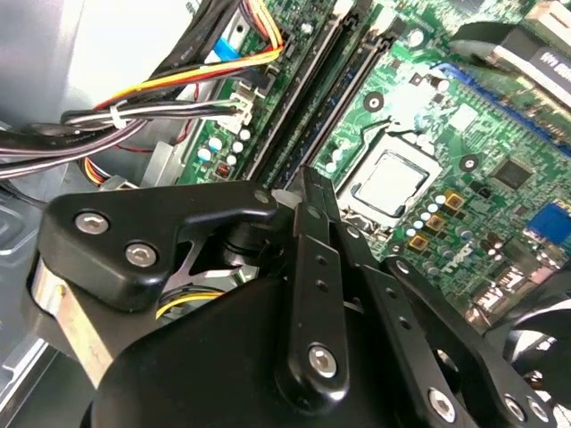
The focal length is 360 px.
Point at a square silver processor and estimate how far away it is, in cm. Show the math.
Location: (397, 173)
Opposite edges: (358, 216), (418, 148)
Apparent size = sqrt((418 - 358)^2 + (216 - 148)^2) = 91 px
Real size: about 5.7 cm
Distance = focal length * real size / apparent size = 360 * 5.7 / 91 = 22.5 cm
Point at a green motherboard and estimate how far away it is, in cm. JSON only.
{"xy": [473, 169], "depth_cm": 22.5}
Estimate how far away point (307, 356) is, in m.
0.064
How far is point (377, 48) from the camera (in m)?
0.182
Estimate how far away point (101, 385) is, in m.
0.055
